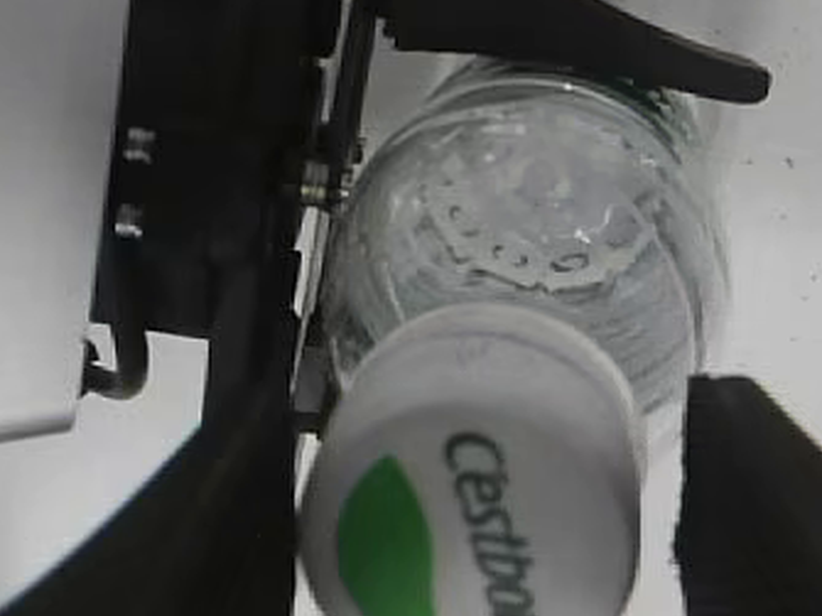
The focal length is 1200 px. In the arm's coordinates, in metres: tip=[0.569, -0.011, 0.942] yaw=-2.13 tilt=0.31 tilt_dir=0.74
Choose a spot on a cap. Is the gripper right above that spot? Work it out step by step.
Cap: at (474, 521)
Spot straight below the gripper: (490, 469)
Gap right in the image ≈ 0.002 m
Gap up in the image ≈ 0.002 m
Image right, in the arm's axes = (cos(yaw), sin(yaw)) = (cos(-2.13), sin(-2.13)) = (-0.531, -0.848)
Image up, in the arm's axes = (-sin(yaw), cos(yaw)) = (0.848, -0.531)
Move = gap right · image right + gap up · image up = 0.002 · (-0.531, -0.848) + 0.002 · (0.848, -0.531) = (0.001, -0.003) m
Target = tip + move = (0.569, -0.011) + (0.001, -0.003) = (0.570, -0.014) m
Length of the move = √(0.001² + (-0.003)²) = 0.003 m
Lined up (within 0.02 m)? 0.003 < 0.02, so yes
